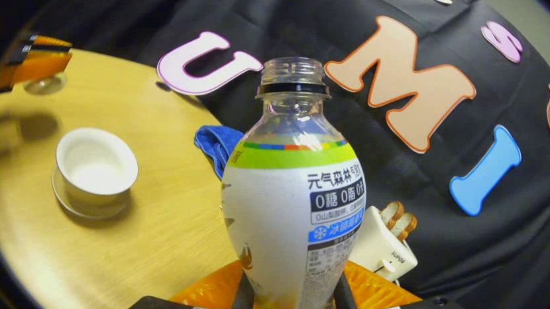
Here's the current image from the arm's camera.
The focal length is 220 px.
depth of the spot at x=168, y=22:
70.0 centimeters.
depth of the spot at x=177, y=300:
7.2 centimeters.
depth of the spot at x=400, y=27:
48.5 centimeters.
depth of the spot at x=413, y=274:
53.6 centimeters.
